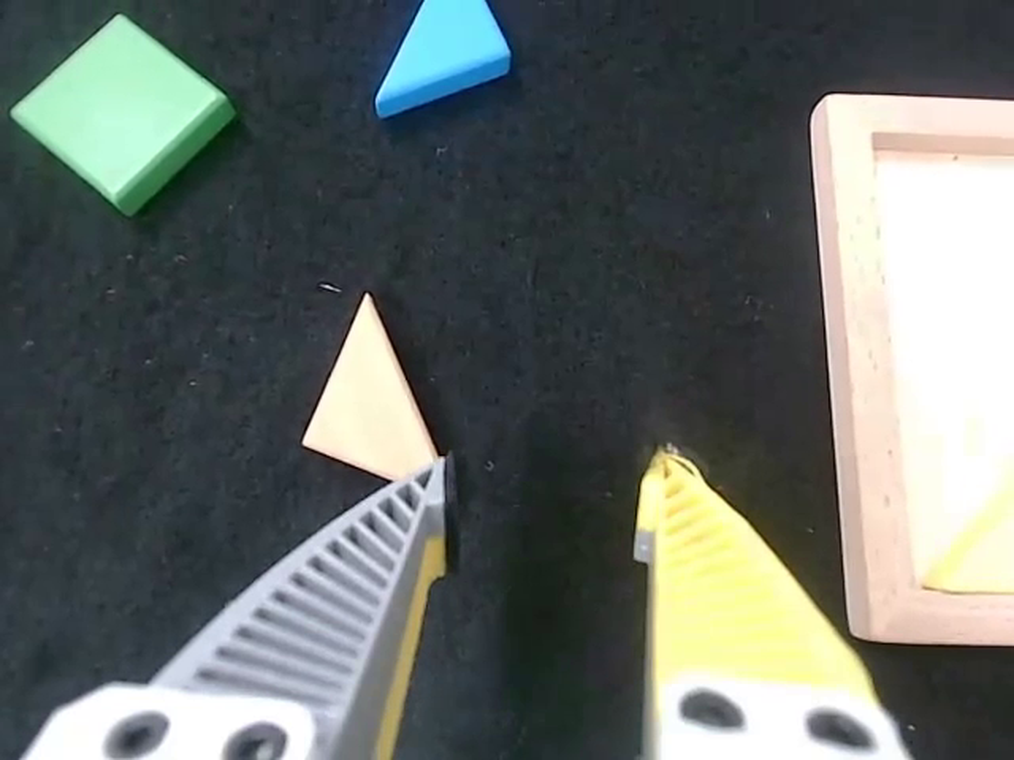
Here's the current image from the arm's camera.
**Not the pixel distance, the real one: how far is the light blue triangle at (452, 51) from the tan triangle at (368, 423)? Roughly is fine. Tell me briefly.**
Close to 9 cm.

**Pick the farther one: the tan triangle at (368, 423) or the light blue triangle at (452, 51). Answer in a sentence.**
It would be the light blue triangle.

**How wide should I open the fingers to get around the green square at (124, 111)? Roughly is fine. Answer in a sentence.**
I'd say 4 cm.

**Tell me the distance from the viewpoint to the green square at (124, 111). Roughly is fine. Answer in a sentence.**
Its depth is about 16 cm.

